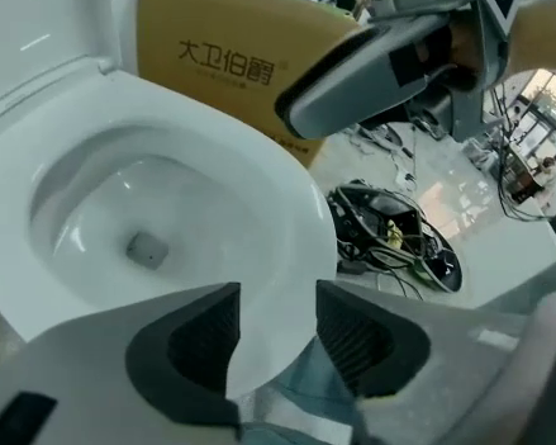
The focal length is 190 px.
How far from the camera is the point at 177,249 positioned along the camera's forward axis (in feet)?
1.35

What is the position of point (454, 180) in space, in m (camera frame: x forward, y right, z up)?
(1.540, 1.828, 0.358)

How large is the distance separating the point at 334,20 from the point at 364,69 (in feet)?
1.70

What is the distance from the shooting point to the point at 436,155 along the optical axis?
1720mm

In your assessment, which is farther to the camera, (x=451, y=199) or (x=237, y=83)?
(x=451, y=199)

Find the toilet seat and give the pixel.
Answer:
[270,200]

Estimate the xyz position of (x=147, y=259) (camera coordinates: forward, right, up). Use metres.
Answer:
(0.430, -0.320, -0.100)

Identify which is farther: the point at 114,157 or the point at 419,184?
the point at 419,184

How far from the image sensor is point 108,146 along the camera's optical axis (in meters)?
0.24

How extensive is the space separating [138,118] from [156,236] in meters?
0.28

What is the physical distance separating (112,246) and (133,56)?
0.68 meters

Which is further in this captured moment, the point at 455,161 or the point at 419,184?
the point at 455,161

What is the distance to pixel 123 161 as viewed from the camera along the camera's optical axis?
0.952 ft

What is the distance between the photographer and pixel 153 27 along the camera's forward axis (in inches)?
14.46

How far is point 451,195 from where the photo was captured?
4.418 feet

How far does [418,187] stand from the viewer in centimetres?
120.3

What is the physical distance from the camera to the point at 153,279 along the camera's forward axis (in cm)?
38.7

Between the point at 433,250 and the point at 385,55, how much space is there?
0.95 m
